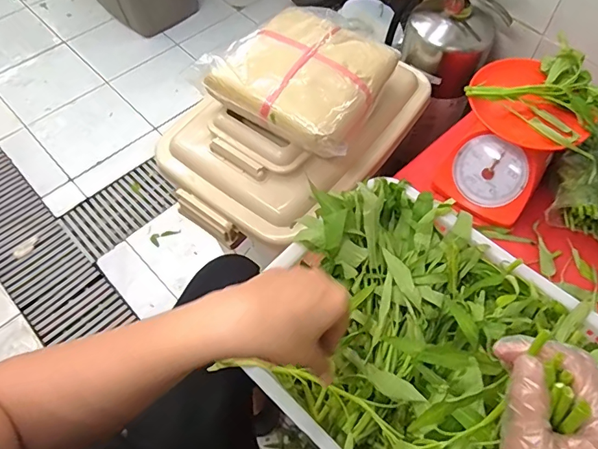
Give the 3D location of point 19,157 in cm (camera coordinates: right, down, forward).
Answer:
(-95.4, -23.0, 160.4)

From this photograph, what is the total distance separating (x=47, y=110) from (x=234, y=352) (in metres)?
1.671

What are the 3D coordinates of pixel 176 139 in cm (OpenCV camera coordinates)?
(-20.4, -14.2, 76.6)

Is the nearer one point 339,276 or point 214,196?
point 339,276

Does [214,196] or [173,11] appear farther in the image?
[173,11]

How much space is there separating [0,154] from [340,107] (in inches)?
56.31

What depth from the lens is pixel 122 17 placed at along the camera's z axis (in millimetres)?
1922

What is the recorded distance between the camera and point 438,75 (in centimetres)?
86.5

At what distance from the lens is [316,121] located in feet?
2.069

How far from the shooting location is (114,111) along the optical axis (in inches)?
65.25

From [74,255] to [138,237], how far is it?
0.646 feet

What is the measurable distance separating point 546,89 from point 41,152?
1597 millimetres

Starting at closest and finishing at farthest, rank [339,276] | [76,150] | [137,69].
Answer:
[339,276], [76,150], [137,69]

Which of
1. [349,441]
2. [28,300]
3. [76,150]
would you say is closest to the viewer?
[349,441]

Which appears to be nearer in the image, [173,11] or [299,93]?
[299,93]

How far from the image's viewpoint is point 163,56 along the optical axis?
6.014 ft

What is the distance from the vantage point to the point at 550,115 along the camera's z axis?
1.909ft

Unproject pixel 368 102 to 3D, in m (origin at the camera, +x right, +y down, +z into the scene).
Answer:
(0.108, -0.190, 0.693)

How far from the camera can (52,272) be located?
4.405ft

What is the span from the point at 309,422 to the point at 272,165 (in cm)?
38.2

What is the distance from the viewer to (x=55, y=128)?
165.8cm

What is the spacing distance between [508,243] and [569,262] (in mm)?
88

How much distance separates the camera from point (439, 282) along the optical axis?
0.516 meters
